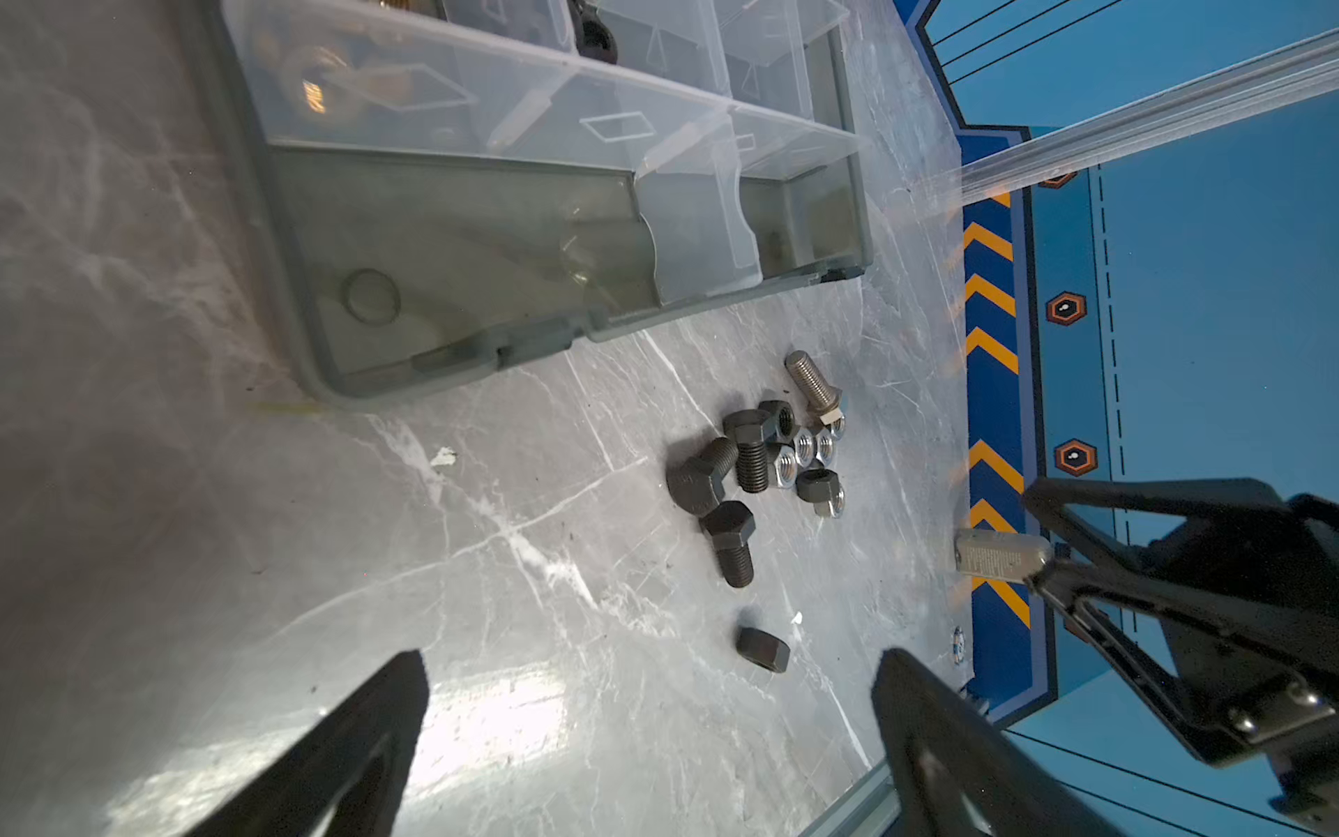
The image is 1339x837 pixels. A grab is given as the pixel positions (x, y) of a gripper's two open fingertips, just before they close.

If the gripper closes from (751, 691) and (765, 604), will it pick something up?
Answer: Yes

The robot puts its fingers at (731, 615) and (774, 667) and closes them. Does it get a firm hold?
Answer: Yes

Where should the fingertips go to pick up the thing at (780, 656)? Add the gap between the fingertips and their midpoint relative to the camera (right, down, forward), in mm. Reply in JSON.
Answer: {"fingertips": [[742, 682], [762, 612]], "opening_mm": 36, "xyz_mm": [55, 122, 258]}

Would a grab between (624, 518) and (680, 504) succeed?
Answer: No

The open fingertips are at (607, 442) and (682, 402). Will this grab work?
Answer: No

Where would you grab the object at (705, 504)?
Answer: [[667, 559], [701, 419]]

